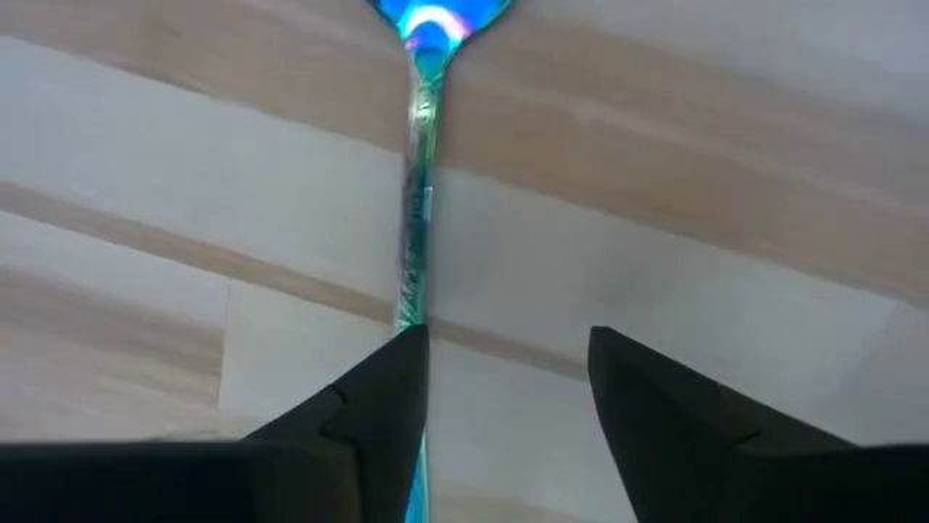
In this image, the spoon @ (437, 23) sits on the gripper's left.
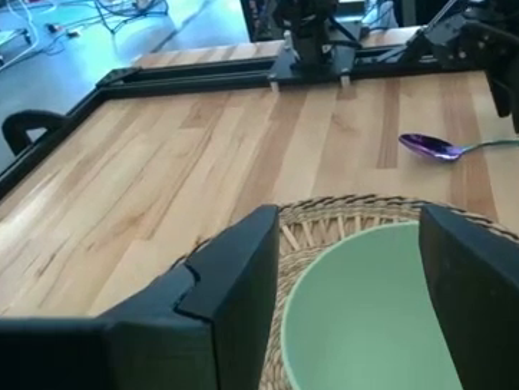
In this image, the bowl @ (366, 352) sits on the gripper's right.
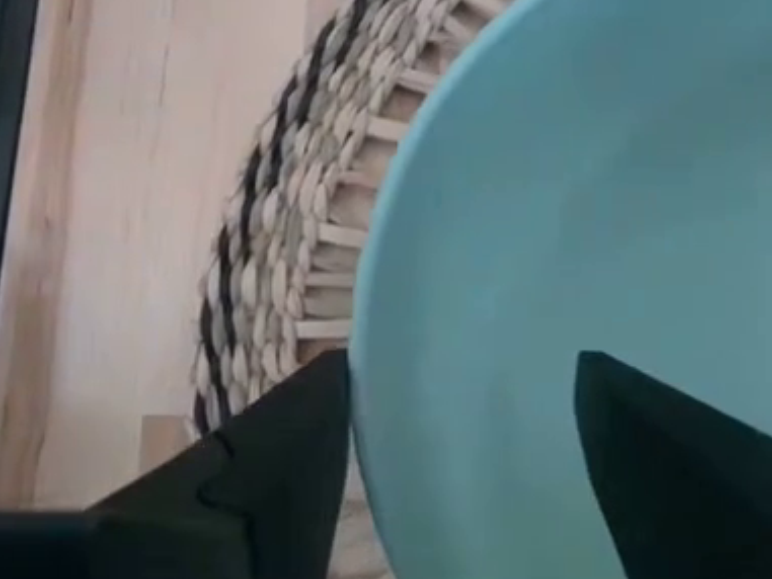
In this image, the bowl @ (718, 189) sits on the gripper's right.
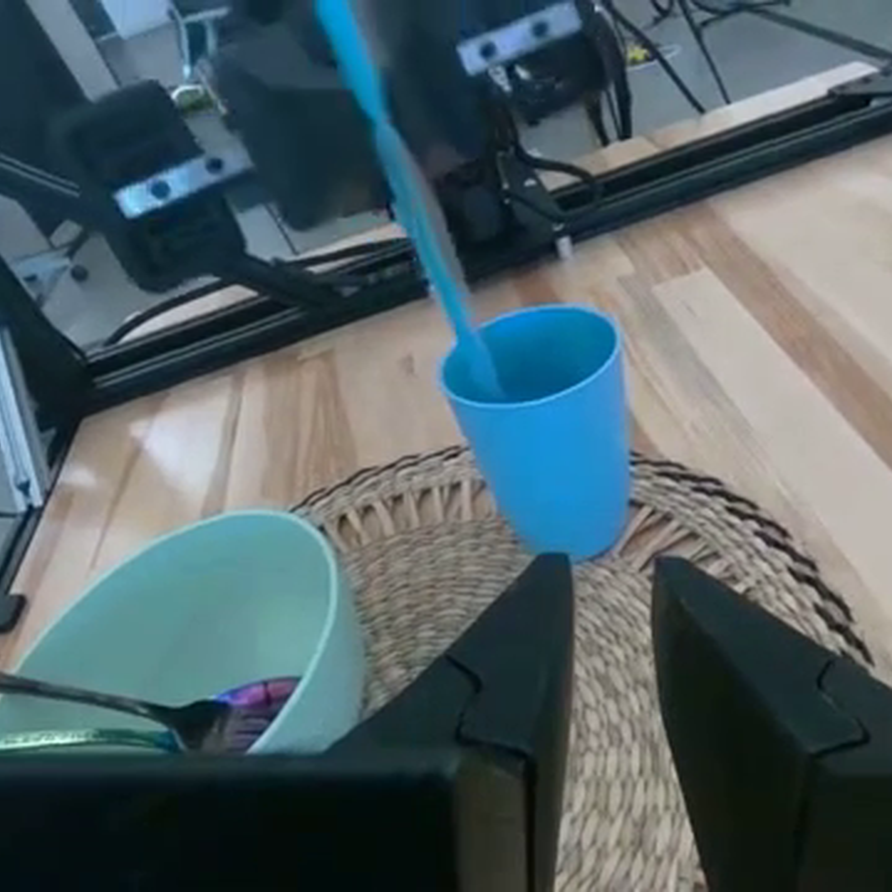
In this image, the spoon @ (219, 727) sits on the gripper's left.
